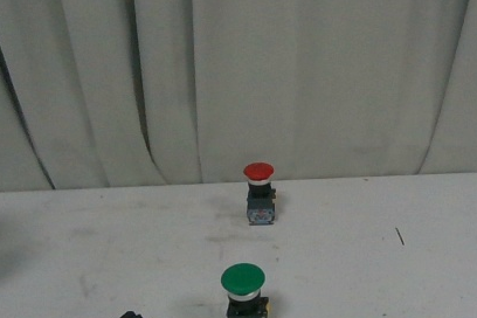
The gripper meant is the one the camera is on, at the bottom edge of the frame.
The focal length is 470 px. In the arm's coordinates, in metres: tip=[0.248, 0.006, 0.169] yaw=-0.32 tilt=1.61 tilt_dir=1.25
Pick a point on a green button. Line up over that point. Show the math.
Green button: at (241, 278)
Spot straight below the gripper: below the image
Offset right in the image ≈ -0.044 m
Offset up in the image ≈ 0.250 m
Image right, in the arm's axes = (cos(yaw), sin(yaw)) = (cos(-0.32), sin(-0.32)) = (0.949, -0.315)
Image up, in the arm's axes = (-sin(yaw), cos(yaw)) = (0.315, 0.949)
Move = offset right · image right + offset up · image up = -0.044 · (0.949, -0.315) + 0.250 · (0.315, 0.949) = (0.037, 0.251) m
New position = tip + move = (0.248, 0.006) + (0.037, 0.251) = (0.285, 0.257) m
Distance to move = √(0.037² + 0.251²) = 0.254 m
Lined up before moving (within 0.02 m)? 0.254 ≥ 0.02, so no
